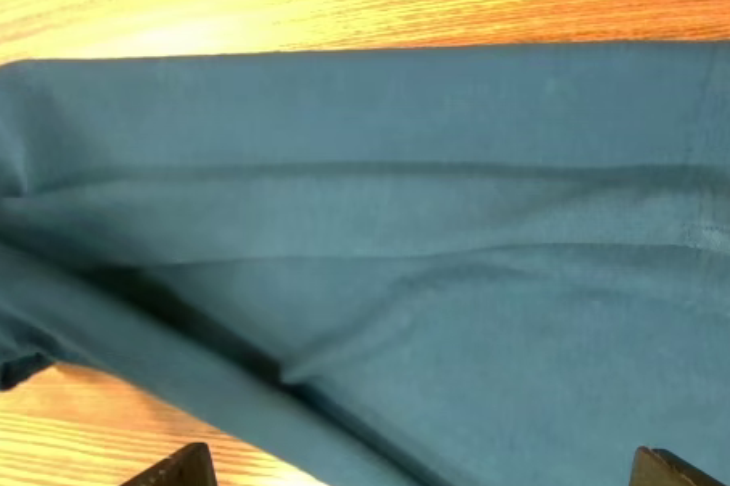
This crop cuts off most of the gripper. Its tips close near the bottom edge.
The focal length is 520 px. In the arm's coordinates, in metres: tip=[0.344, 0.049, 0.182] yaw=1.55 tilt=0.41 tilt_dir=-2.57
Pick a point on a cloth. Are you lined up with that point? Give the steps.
Cloth: pixel (430, 258)
Where the gripper would land: (521, 312)
Error right in the picture ≈ -0.052 m
Error up in the picture ≈ 0.028 m
Picture right, in the arm's axes = (cos(yaw), sin(yaw)) = (cos(1.55), sin(1.55)) = (0.021, 1.000)
Picture up, in the arm's axes = (-sin(yaw), cos(yaw)) = (-1.000, 0.021)
Move = error right × picture right + error up × picture up = -0.052 × (0.021, 1.000) + 0.028 × (-1.000, 0.021) = (-0.029, -0.051) m
Target = tip + move = (0.344, 0.049) + (-0.029, -0.051) = (0.315, -0.002) m
Distance to move = √((-0.029)² + (-0.051)²) = 0.059 m
Lined up (within 0.02 m)? 0.059 ≥ 0.02, so no
